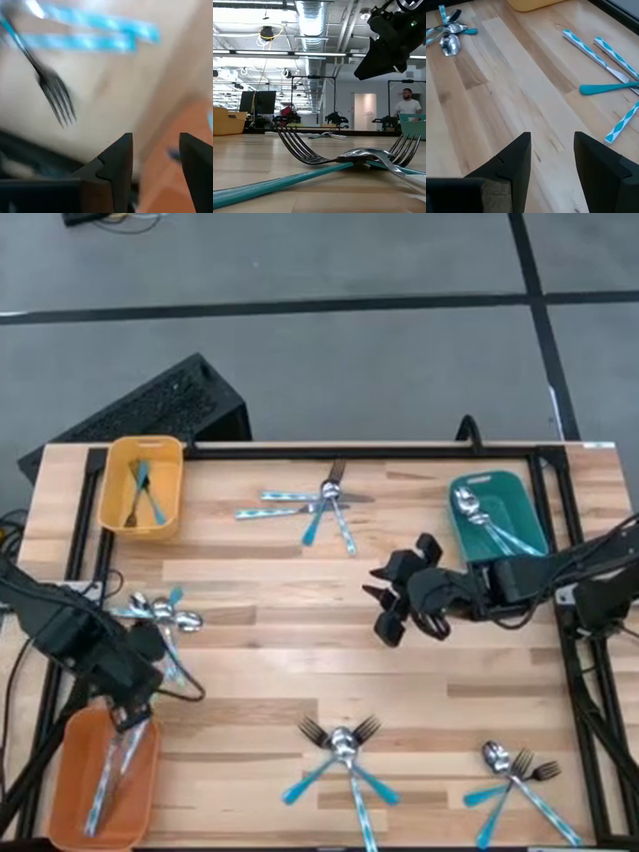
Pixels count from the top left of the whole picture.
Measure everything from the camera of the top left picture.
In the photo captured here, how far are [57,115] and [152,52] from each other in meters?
0.115

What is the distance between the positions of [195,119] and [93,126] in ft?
0.350

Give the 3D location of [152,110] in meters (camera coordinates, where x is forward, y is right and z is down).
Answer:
(0.202, 0.050, 0.004)

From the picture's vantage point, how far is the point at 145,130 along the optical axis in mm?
211

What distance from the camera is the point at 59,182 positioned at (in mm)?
37

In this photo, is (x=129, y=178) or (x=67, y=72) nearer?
(x=129, y=178)

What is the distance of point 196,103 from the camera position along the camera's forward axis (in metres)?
0.192

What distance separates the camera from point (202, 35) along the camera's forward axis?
0.561 ft

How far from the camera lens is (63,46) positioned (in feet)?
0.580

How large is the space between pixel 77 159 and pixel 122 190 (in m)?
0.164

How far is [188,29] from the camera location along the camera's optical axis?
0.557 ft

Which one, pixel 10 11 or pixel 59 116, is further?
pixel 59 116

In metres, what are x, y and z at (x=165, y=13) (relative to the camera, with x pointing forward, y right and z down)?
(0.167, 0.054, -0.084)

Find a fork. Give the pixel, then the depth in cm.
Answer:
(54, 89), 19.6 cm

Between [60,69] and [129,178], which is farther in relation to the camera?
[60,69]

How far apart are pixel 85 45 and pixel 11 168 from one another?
152 mm

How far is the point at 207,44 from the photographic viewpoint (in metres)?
0.173

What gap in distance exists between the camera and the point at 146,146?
0.219 m
